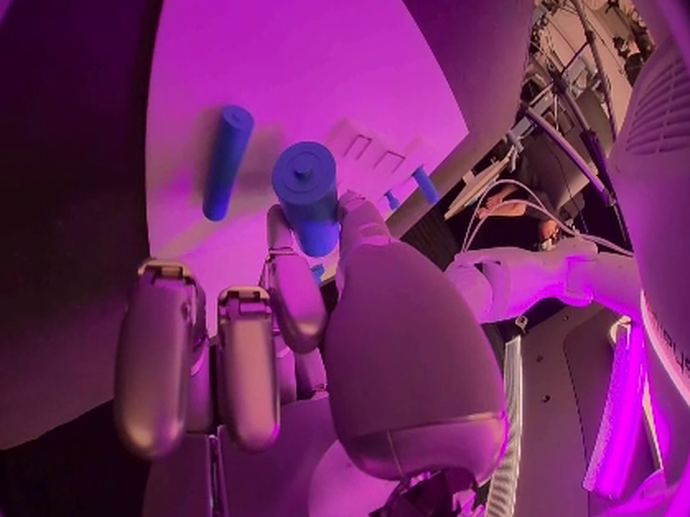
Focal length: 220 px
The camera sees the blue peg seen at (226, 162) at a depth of 8.5 cm.
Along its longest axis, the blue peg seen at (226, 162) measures 4.8 cm.
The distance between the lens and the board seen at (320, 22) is 7.2 cm.
